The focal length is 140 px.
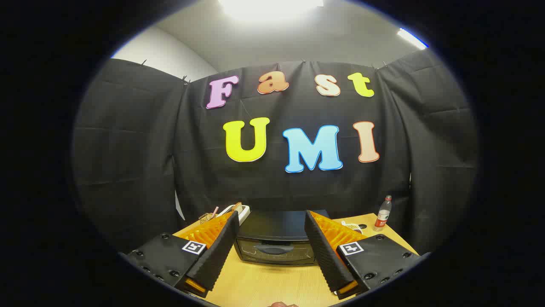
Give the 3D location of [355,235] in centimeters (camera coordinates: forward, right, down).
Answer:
(7.2, 6.0, 6.8)

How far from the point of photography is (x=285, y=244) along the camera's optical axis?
0.26m

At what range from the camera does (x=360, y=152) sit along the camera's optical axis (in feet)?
2.23

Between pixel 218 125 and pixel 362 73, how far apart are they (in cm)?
117.2

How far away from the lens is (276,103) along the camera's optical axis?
2.465 feet

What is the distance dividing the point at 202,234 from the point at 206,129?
0.83 m

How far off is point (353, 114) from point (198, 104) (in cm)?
102.1

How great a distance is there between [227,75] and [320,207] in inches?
46.57

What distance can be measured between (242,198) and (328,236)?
704mm

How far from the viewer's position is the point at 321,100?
2.404ft

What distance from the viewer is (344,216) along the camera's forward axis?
659mm

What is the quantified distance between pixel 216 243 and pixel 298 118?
0.75 metres

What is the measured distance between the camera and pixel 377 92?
2.252 ft

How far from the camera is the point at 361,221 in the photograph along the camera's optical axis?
0.53m

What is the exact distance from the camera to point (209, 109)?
785 millimetres

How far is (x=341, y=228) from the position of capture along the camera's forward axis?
8.8cm

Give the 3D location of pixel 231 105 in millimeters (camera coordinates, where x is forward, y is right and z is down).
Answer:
(773, -282, -361)

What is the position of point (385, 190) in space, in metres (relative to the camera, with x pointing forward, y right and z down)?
(0.627, 0.692, 0.253)
